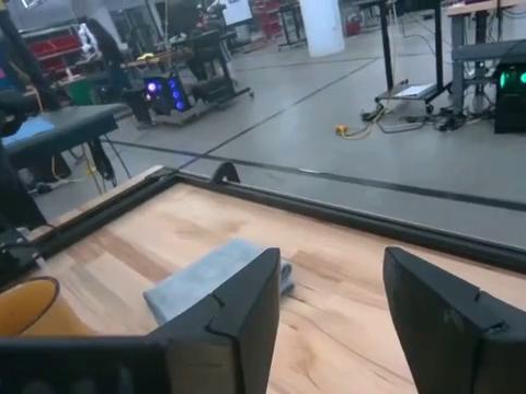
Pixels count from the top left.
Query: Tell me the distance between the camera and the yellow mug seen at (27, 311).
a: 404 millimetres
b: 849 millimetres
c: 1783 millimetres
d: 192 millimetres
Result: a
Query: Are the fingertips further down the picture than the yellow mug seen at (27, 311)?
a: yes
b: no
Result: b
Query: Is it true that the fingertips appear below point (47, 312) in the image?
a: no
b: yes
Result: a
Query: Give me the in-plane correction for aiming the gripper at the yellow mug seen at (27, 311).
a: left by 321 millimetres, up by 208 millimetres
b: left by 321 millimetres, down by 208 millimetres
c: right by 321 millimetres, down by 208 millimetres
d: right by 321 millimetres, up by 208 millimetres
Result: b
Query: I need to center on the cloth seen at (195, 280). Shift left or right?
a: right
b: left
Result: b
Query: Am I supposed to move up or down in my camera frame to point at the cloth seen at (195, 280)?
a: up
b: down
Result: b
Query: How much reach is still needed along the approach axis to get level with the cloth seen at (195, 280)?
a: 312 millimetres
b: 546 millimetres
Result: a
